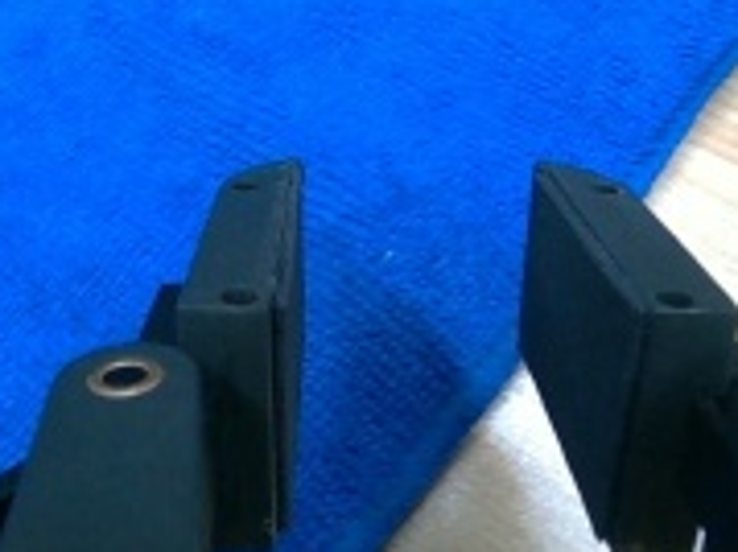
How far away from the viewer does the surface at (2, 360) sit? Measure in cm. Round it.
11 centimetres.
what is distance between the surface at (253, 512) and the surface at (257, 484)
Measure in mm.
3 millimetres.
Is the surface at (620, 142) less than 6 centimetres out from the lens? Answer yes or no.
No.
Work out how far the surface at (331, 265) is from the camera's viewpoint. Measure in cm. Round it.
14 centimetres.
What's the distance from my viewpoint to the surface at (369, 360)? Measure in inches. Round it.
5 inches.
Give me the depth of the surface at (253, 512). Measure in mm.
78 millimetres.
